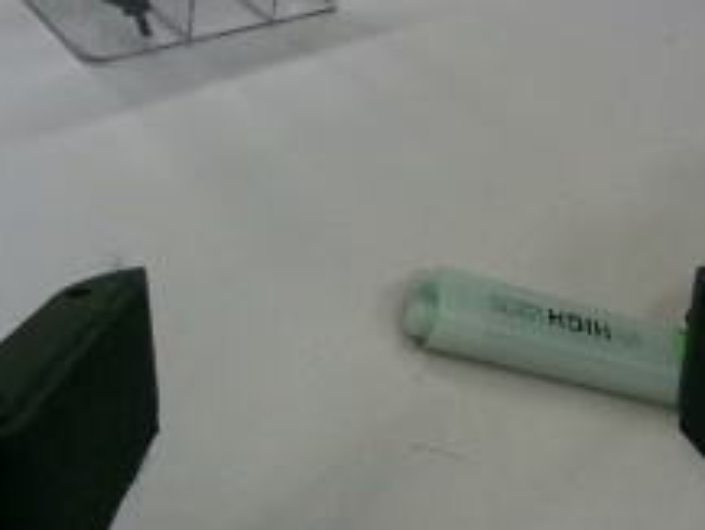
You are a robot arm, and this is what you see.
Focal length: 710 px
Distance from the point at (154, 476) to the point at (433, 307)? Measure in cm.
Roughly 8.7 centimetres.
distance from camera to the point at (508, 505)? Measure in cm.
Roughly 17.3 centimetres.
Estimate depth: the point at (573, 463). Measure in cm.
Roughly 18.6 centimetres.
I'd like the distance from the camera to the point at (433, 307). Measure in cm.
Roughly 20.0 centimetres.
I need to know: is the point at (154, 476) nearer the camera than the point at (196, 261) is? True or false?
True.
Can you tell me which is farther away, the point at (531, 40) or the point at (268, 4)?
The point at (531, 40).
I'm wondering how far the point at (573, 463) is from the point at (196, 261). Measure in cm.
Roughly 11.8 centimetres.
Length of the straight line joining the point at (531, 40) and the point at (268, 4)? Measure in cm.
Roughly 13.9 centimetres.
